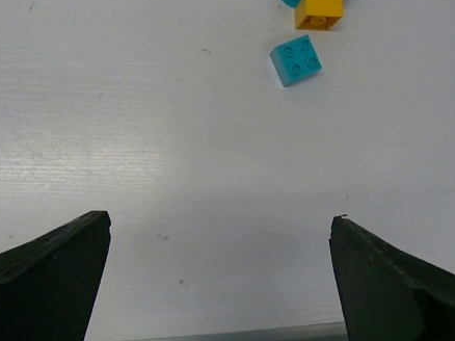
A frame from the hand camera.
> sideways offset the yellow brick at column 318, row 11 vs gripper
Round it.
right by 0.07 meters
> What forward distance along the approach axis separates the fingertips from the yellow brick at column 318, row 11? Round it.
0.24 meters
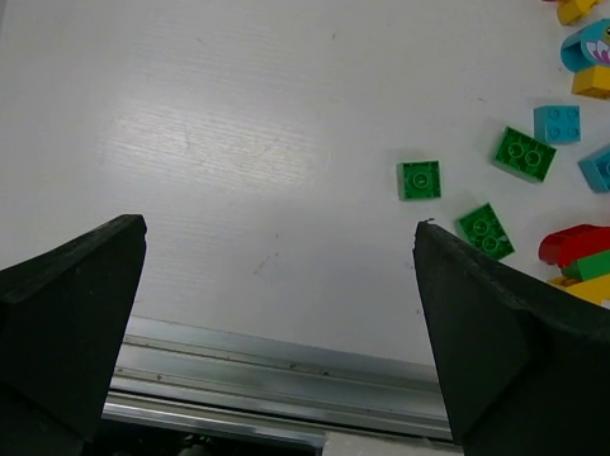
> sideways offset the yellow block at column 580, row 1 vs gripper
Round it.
right by 0.24 meters
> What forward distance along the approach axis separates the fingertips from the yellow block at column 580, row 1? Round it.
0.30 meters
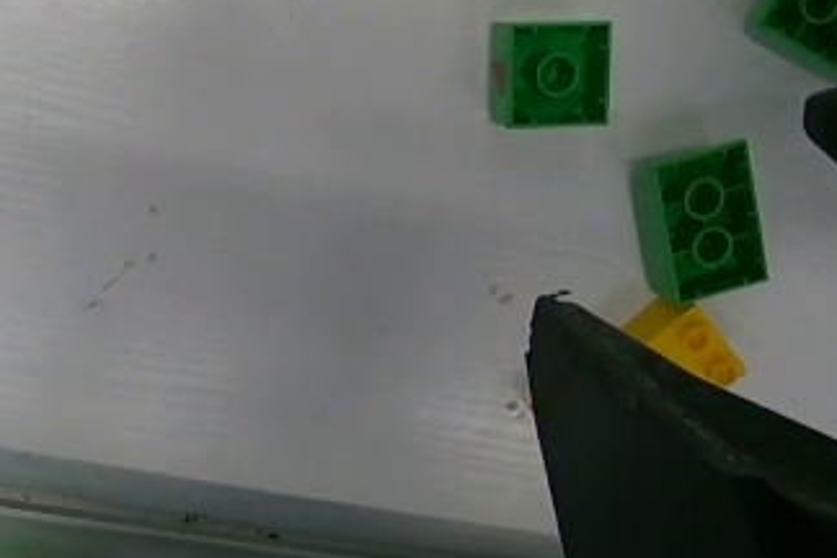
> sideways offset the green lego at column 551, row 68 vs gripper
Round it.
right by 0.09 meters
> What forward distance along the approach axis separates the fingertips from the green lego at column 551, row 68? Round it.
0.15 meters
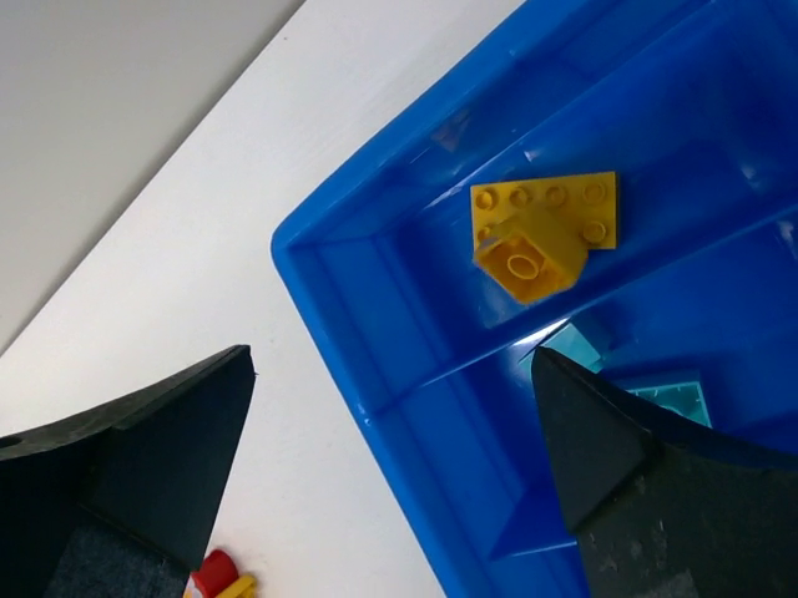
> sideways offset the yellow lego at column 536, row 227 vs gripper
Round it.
right by 0.06 meters
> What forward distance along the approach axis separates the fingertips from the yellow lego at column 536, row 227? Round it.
0.07 meters
